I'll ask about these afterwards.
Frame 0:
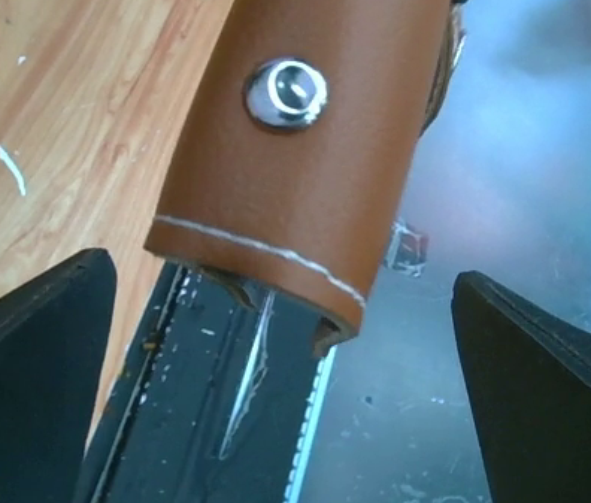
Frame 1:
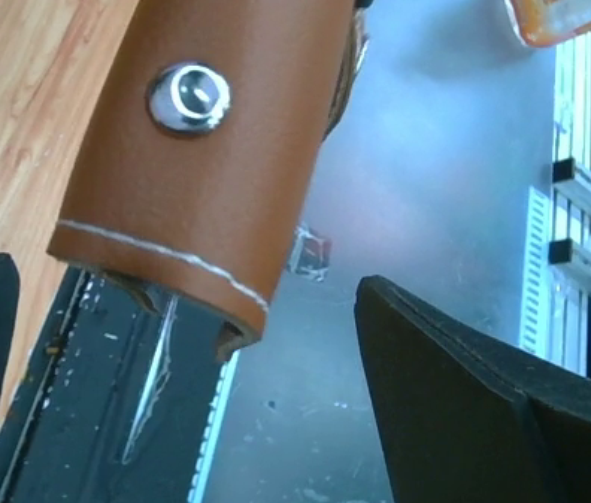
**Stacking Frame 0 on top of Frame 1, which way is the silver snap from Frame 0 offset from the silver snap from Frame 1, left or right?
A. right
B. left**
A. right

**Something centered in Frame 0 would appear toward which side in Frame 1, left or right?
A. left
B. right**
A. left

